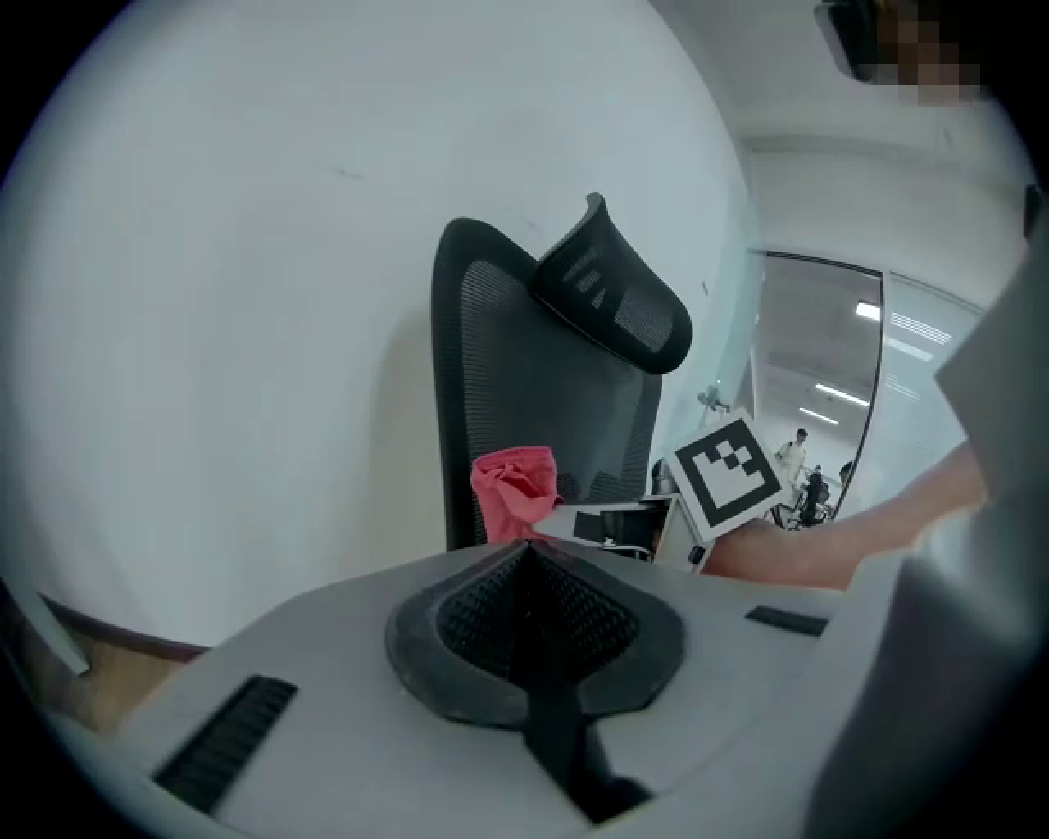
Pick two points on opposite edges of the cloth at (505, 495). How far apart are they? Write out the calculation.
Physical span ≈ 6.7 cm
Opposite edges: (478, 499), (556, 488)
Span in the image = √((556 − 478)² + (499 − 488)²) = 79 px
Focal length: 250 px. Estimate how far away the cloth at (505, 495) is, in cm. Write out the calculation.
Distance from the camera = focal length × physical span ÷ span in the image = 250 × 6.7 ÷ 79 = 21.2 cm
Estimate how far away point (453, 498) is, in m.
0.21
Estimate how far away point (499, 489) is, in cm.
19.3
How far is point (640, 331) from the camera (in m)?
0.38
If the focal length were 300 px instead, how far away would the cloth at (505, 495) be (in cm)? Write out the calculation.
Distance from the camera = focal length × physical span ÷ span in the image = 300 × 6.7 ÷ 79 = 25.4 cm
